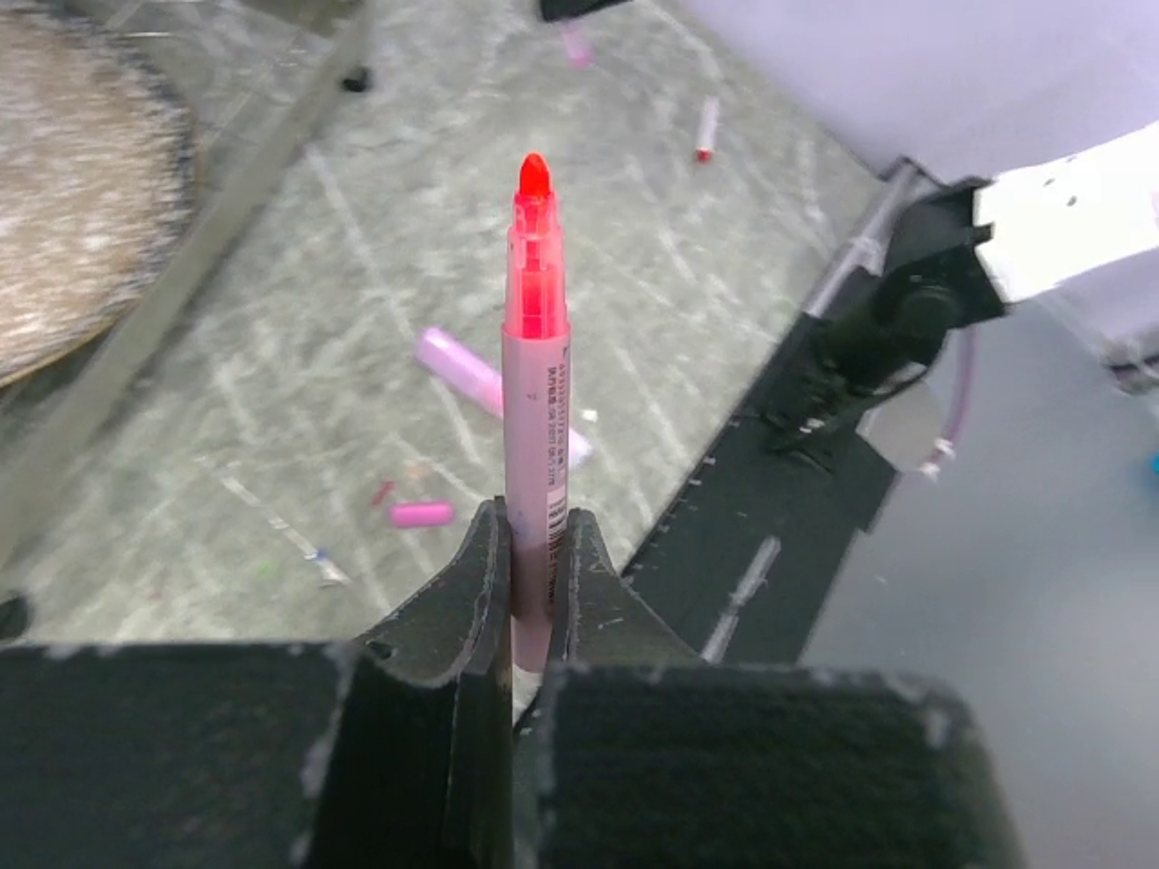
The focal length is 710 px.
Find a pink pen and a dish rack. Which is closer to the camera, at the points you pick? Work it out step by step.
Pink pen: at (536, 330), depth ≈ 10.7 cm
Dish rack: at (259, 67), depth ≈ 45.6 cm
Compare the depths: 10.7 < 45.6
Closer: pink pen
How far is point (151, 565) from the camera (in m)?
0.326
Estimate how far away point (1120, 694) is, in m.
0.519
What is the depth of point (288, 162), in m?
0.439
